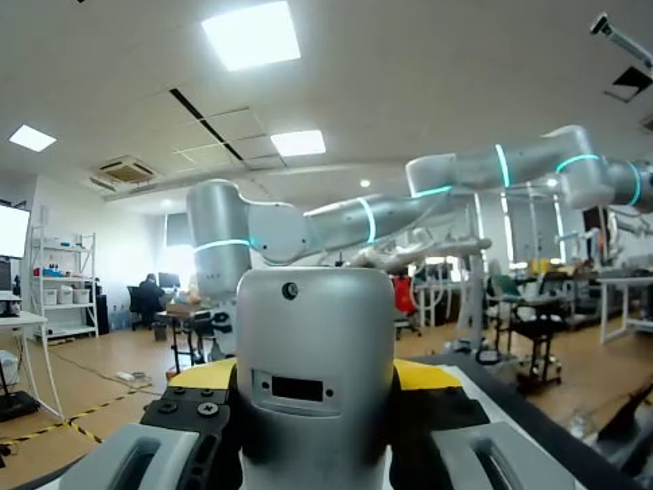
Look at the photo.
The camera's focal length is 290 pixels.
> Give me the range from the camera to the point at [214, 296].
~0.408 m
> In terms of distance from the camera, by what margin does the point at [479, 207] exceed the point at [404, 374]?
~4.409 m
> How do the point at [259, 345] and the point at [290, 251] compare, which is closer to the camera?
The point at [259, 345]
